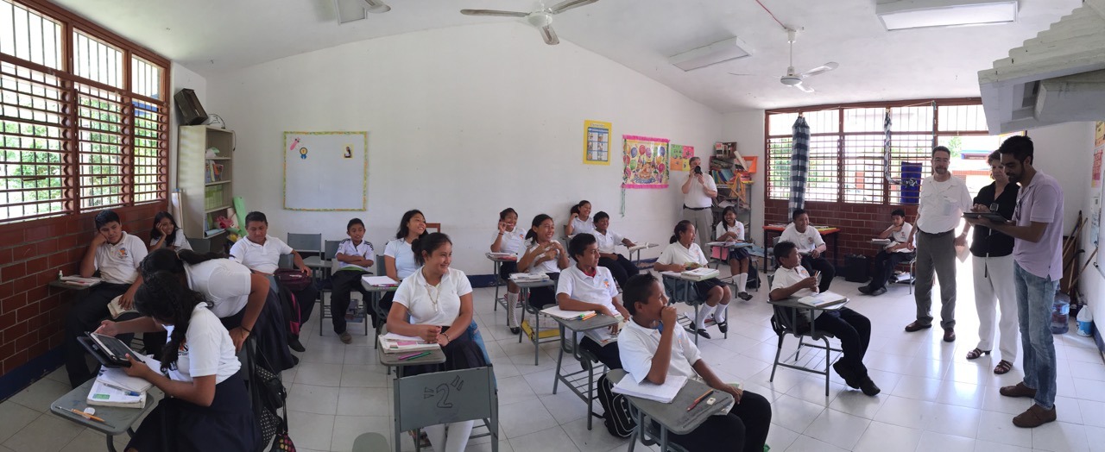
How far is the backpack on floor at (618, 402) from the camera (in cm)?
299.2
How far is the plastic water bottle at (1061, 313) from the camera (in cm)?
503.9
